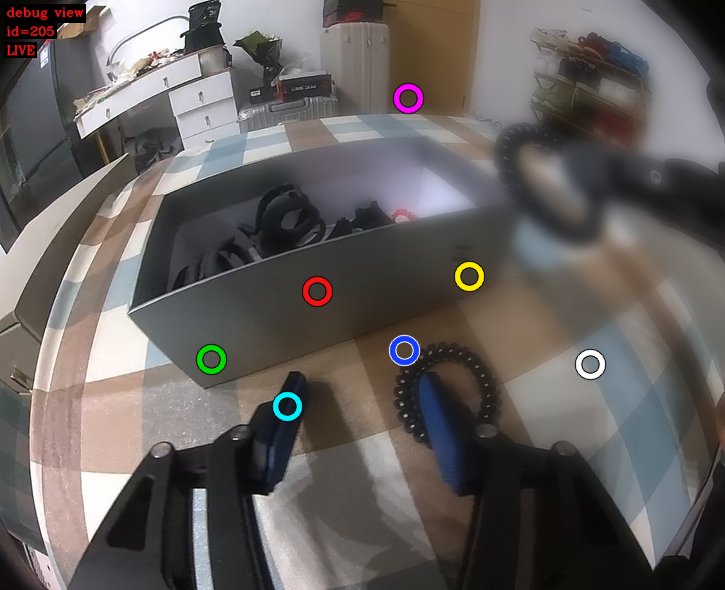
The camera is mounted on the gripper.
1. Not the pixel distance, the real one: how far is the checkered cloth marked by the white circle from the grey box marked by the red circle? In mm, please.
They're about 166 millimeters apart.
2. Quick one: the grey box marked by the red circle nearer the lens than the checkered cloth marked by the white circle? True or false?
true
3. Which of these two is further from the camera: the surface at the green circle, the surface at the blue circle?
The surface at the blue circle, it's more distant.
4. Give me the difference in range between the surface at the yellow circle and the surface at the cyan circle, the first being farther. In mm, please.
That's about 51 millimeters.
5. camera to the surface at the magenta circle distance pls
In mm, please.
Around 1637 millimeters.
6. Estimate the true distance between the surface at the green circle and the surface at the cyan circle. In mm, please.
Just about 46 millimeters.
